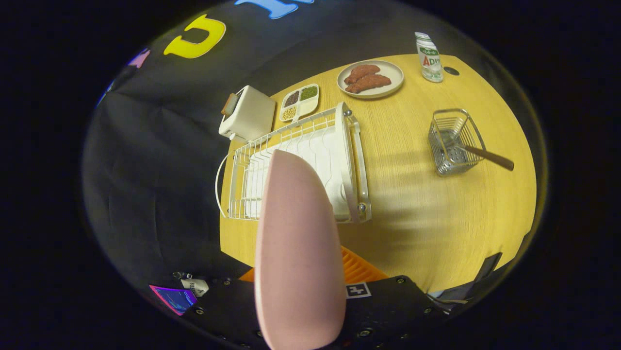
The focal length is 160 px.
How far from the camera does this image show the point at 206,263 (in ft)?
2.309

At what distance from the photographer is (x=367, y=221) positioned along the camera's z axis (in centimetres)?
29.7

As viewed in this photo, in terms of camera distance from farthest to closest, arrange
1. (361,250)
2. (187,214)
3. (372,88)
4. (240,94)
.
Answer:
1. (187,214)
2. (240,94)
3. (372,88)
4. (361,250)

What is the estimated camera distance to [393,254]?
247 millimetres

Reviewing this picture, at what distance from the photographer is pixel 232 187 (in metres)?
0.441

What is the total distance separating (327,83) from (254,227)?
0.600 meters

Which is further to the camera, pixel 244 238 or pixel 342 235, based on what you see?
pixel 244 238

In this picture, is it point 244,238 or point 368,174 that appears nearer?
point 368,174

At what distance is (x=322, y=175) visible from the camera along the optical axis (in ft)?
1.219

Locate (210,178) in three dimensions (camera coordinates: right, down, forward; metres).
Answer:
(-0.644, -0.019, 0.825)

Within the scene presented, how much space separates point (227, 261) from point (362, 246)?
0.995 metres

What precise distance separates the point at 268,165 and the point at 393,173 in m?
0.353

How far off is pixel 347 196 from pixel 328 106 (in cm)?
33.2

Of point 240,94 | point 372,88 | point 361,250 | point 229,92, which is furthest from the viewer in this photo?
point 229,92

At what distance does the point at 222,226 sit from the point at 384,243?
2.100 feet

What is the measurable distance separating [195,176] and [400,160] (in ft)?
3.247

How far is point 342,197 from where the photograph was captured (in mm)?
331

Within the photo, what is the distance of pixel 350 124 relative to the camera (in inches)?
13.84

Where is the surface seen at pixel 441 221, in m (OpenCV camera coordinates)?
(0.233, 0.085, 0.216)

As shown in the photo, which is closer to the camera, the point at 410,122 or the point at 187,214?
the point at 410,122

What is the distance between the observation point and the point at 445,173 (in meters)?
0.218

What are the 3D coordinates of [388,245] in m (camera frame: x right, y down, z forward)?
(0.140, 0.141, 0.259)

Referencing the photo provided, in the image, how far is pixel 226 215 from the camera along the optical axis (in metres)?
0.569
